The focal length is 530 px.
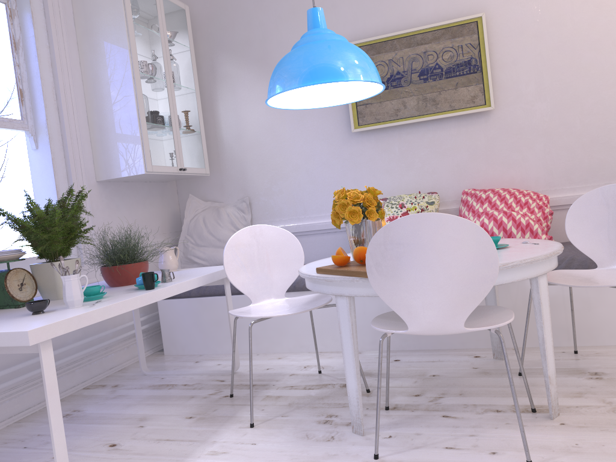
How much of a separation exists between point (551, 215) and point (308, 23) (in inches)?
74.9

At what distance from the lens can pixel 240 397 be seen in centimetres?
267

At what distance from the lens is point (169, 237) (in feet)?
13.9

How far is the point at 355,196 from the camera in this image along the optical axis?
226 centimetres

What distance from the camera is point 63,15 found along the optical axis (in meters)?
3.36

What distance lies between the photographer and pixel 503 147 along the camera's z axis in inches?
140

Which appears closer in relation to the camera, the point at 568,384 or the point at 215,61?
the point at 568,384

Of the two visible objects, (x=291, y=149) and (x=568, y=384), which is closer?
(x=568, y=384)

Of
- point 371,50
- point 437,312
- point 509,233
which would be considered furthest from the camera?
point 371,50

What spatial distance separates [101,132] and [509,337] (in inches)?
110

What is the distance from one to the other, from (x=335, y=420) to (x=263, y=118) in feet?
8.33

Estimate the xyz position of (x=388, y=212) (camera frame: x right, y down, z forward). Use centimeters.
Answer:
(53, -12, 350)

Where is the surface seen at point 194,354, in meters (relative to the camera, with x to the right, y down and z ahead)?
(-0.77, 0.83, 3.61)

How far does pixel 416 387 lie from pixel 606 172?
6.47 feet

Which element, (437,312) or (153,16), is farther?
(153,16)

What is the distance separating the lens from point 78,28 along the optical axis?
346cm

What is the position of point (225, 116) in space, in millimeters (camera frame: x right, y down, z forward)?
(-653, -905, 4214)

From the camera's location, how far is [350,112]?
3.82 metres

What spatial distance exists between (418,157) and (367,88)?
121 cm

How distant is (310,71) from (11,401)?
225 centimetres

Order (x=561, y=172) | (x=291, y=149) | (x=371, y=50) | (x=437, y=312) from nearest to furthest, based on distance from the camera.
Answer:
(x=437, y=312)
(x=561, y=172)
(x=371, y=50)
(x=291, y=149)

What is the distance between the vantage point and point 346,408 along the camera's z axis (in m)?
2.36

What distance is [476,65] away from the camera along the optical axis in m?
3.52
